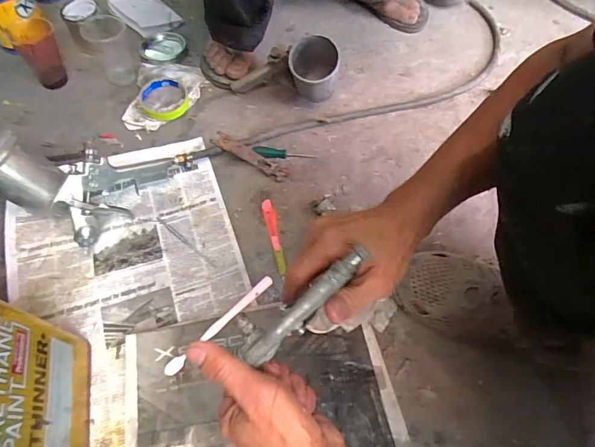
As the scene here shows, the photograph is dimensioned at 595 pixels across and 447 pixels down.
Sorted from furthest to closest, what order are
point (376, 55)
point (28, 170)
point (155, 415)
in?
point (376, 55) > point (28, 170) > point (155, 415)

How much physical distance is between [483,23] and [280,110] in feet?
1.801

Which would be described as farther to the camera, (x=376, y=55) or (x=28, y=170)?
(x=376, y=55)

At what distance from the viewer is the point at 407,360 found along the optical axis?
541 mm

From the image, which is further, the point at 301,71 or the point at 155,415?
the point at 301,71

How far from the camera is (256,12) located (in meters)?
0.690

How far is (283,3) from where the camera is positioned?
0.933 metres

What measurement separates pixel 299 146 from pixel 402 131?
202mm

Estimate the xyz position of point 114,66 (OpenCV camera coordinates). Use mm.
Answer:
(-372, -320, 813)

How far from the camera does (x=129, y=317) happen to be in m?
0.558

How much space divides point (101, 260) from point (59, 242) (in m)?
0.075

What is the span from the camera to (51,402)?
42.2cm

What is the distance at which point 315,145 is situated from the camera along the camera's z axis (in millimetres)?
729

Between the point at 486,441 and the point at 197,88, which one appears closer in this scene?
the point at 486,441

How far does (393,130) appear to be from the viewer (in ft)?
2.482

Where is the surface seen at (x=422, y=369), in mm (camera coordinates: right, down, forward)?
(167, 197, 537)

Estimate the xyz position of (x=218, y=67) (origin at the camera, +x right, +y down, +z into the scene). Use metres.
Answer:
(-0.160, -0.314, 0.805)

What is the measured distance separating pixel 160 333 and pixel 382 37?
0.792 meters

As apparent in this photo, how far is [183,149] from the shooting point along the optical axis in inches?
28.70

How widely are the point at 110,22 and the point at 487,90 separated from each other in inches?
30.27

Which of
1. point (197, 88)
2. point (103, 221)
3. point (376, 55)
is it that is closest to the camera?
point (103, 221)

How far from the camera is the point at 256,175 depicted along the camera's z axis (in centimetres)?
68.9

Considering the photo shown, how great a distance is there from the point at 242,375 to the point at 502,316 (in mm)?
376
